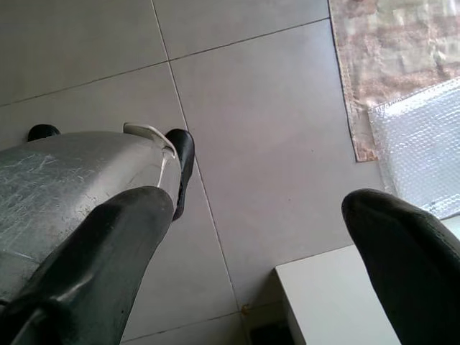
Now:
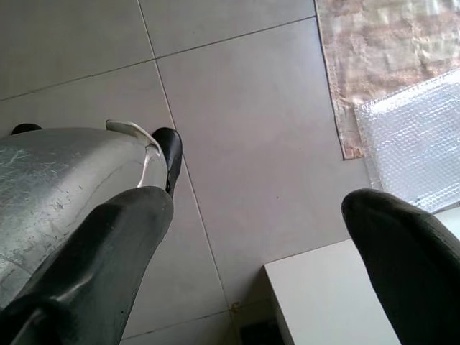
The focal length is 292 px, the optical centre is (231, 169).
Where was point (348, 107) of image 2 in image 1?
[361, 109]
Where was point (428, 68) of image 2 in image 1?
[444, 70]
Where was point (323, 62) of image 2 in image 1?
[336, 64]
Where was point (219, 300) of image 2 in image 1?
[230, 301]
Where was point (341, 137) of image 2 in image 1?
[354, 139]
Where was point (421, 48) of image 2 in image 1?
[437, 49]
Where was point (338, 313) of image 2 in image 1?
[351, 317]
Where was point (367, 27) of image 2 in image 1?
[382, 29]
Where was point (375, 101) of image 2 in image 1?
[389, 103]
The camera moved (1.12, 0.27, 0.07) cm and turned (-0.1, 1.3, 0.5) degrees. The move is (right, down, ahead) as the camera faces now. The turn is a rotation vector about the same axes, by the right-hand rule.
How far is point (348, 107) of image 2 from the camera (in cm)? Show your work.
Same point in image 1: (361, 109)
Lens distortion: small
Corrected for the turn = (361, 109) rotated by (0.1, -1.3, -0.5) degrees = (353, 108)
Shift in x = 353 - 348 = 5 px, too small to triangulate
Depth ≈ 61.8 cm
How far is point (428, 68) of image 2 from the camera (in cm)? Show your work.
Same point in image 1: (444, 70)
Lens distortion: small
Corrected for the turn = (444, 70) rotated by (0.1, -1.3, -0.5) degrees = (433, 69)
Shift in x = 433 - 428 = 5 px, too small to triangulate
Depth ≈ 61.1 cm
